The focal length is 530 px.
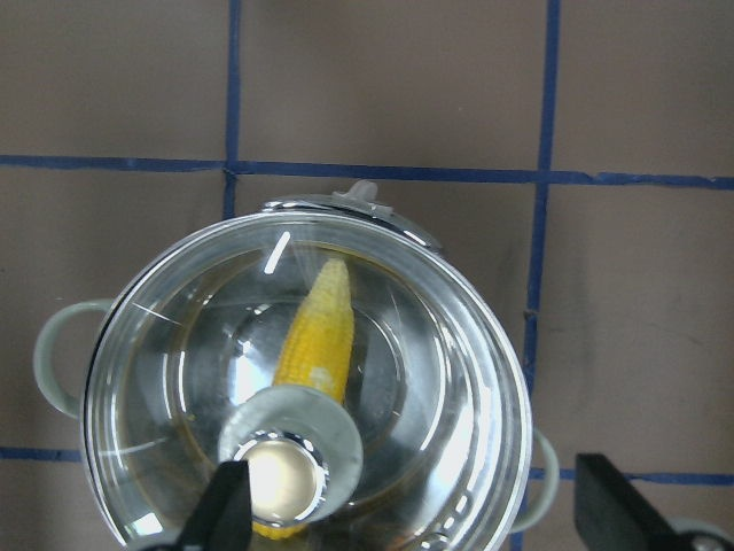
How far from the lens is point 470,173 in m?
0.409

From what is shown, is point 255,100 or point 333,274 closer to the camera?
point 333,274

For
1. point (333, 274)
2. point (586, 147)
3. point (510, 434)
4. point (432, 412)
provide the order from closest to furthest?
point (510, 434) < point (333, 274) < point (432, 412) < point (586, 147)

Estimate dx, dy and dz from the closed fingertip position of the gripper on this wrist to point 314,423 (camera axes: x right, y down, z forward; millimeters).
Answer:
(-38, 9, 83)

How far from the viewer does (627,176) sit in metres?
0.407

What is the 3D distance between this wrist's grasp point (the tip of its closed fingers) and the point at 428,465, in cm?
21.3

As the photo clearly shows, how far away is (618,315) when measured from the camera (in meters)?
0.416

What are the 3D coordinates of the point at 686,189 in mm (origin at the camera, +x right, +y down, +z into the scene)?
(241, -63, 408)

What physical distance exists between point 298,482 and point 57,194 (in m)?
0.324

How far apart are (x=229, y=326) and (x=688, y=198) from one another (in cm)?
36.1

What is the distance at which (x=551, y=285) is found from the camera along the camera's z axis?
41.5 centimetres

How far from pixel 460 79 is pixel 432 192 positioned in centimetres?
8.7

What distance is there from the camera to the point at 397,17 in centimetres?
40.1

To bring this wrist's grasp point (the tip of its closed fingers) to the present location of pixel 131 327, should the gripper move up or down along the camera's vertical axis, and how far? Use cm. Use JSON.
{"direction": "up", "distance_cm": 2.8}

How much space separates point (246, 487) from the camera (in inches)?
5.52

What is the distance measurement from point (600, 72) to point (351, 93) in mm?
190

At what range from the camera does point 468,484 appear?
0.300 m

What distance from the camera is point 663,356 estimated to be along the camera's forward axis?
0.418m

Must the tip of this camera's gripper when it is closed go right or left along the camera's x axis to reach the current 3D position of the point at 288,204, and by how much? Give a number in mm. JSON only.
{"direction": "left", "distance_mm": 57}

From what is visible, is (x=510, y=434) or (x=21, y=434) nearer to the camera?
(x=510, y=434)

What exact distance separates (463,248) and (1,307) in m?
0.372

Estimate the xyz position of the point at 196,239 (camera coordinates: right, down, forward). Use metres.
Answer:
(-0.096, -0.018, 0.286)

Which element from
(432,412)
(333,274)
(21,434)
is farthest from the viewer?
(21,434)

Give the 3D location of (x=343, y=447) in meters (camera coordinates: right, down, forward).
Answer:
(-0.014, 0.082, 0.247)

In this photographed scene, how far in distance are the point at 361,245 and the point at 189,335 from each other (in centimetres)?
16.1

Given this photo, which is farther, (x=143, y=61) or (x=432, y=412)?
(x=143, y=61)

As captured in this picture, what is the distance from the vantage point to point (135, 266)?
0.419m
